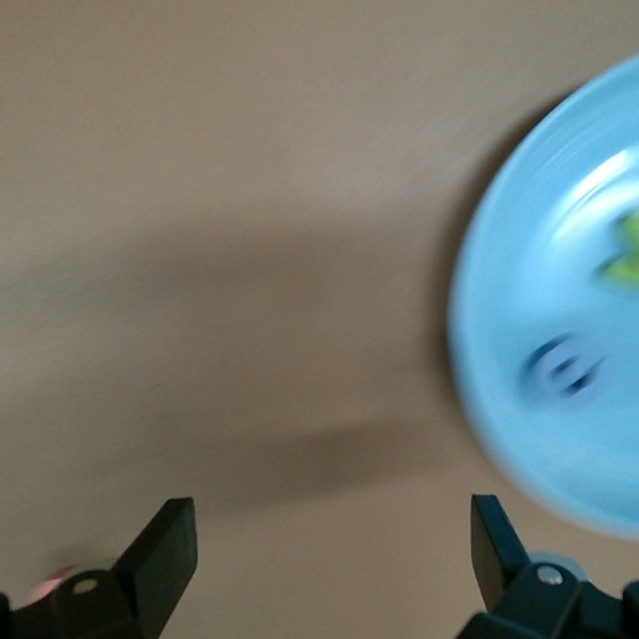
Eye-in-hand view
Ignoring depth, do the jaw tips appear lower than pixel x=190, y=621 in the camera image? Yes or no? No.
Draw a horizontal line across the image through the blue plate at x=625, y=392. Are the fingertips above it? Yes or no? No.
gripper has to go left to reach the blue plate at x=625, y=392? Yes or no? No.
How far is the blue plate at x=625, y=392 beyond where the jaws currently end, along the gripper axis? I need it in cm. 6.2
